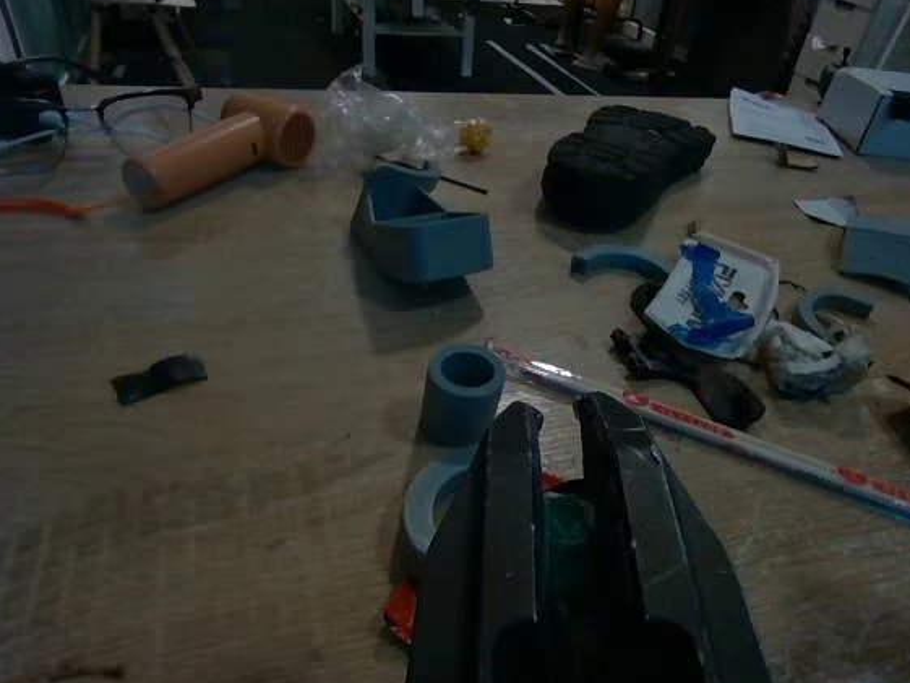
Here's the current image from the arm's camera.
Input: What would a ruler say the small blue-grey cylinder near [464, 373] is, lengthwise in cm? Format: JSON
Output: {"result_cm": 3.6}
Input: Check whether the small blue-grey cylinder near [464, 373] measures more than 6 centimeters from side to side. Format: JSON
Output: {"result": false}
